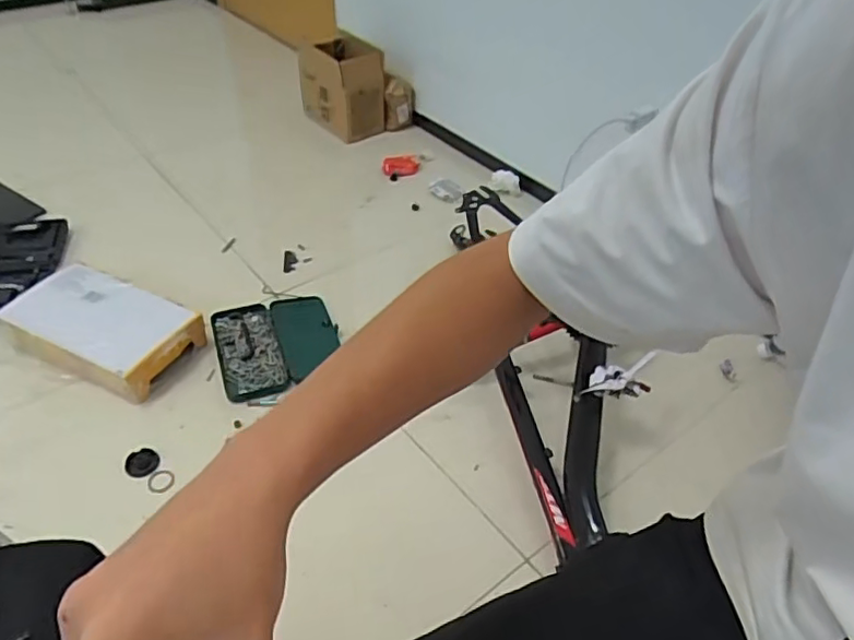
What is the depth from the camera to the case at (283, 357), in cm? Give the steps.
Opposite edges: (218, 362), (339, 337)
Physical size parallel to the image plane: about 26.1 cm
Apparent size = sqrt((339 - 218)^2 + (362 - 337)^2) = 124 px
Focal length: about 640 px
Distance from the camera = focal length * physical size / apparent size = 640 * 26.1 / 124 = 134.7 cm
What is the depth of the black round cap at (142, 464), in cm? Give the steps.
Opposite edges: (124, 463), (160, 463)
Physical size parallel to the image plane: about 6.2 cm
Apparent size = 160 - 124 = 36 px
Distance from the camera = focal length * physical size / apparent size = 640 * 6.2 / 36 = 110.2 cm
